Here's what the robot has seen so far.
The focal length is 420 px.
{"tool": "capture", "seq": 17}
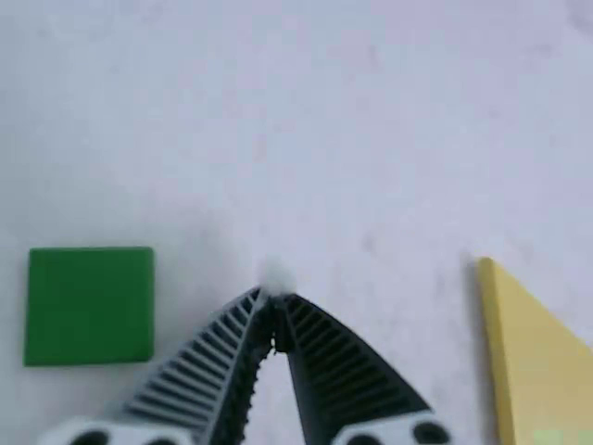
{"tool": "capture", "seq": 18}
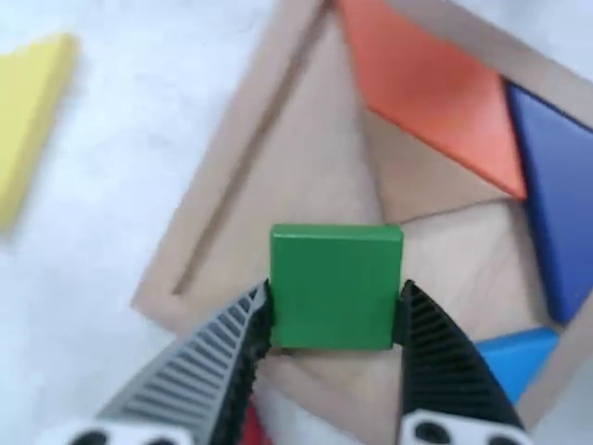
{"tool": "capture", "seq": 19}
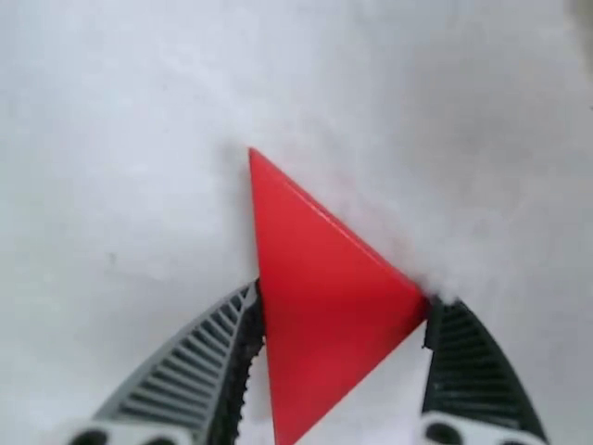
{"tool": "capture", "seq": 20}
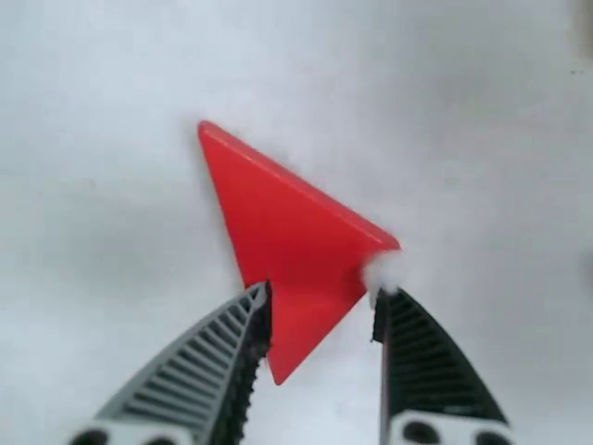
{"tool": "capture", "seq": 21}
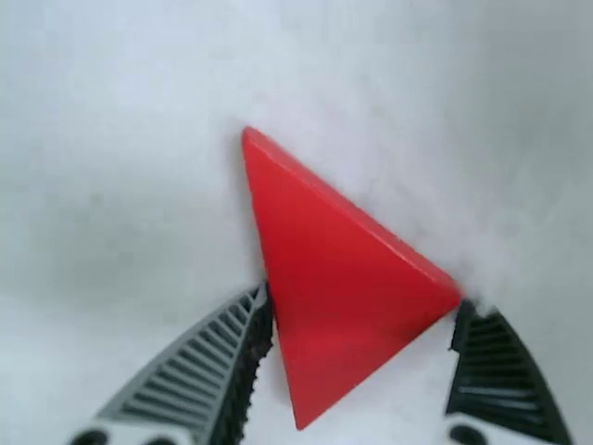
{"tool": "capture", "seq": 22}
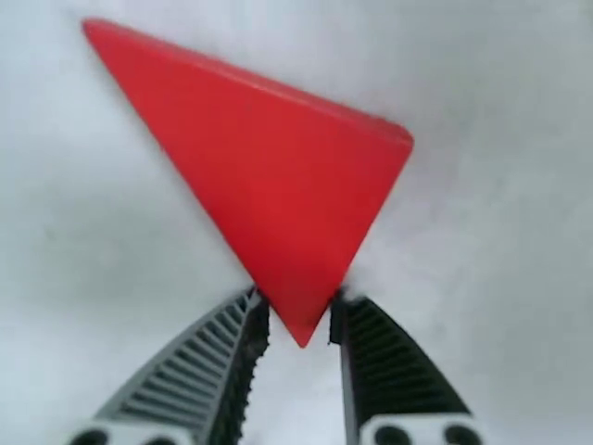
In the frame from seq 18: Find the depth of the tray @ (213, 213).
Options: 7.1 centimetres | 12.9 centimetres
12.9 centimetres
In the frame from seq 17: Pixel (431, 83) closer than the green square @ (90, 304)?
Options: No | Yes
No
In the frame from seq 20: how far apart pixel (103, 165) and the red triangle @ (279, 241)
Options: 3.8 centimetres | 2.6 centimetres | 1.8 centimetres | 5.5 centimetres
5.5 centimetres
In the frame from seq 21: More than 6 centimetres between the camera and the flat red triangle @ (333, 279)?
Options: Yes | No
Yes
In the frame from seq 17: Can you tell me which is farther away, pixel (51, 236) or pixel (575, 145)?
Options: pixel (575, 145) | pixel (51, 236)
pixel (575, 145)
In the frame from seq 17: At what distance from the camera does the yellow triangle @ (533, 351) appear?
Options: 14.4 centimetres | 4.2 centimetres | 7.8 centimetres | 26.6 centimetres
14.4 centimetres
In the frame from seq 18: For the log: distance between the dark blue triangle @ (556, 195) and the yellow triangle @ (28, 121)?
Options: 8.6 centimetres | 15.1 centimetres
15.1 centimetres
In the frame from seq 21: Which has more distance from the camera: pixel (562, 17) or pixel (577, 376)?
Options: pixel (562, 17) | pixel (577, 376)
pixel (577, 376)
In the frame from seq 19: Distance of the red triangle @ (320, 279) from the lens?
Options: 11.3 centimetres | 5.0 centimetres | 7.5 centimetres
11.3 centimetres
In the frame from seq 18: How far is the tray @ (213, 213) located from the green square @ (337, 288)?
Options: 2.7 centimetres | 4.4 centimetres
4.4 centimetres
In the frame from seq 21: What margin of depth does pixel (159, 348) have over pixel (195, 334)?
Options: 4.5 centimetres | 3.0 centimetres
3.0 centimetres
